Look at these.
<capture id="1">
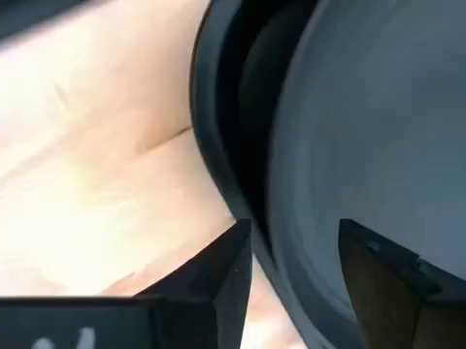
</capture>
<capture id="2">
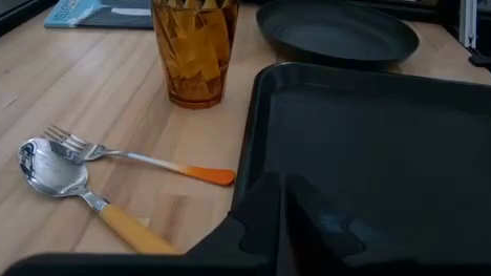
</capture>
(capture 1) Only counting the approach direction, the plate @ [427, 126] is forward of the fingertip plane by 0.069 m.
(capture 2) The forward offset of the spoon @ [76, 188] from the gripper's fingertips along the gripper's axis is 0.135 m.
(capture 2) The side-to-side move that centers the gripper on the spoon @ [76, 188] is 0.151 m left.
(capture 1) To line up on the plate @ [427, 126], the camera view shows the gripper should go up.
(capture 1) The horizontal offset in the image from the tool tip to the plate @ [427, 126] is 0.073 m right.
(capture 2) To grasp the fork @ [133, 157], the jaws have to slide left.
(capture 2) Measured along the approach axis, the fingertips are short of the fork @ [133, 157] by 0.175 m.
